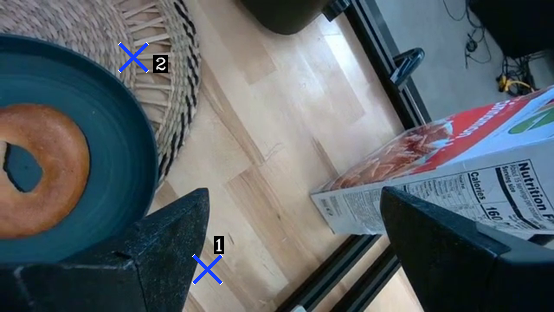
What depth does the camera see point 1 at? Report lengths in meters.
around 0.293 meters
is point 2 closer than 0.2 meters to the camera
no
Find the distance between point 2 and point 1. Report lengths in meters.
around 0.228 meters
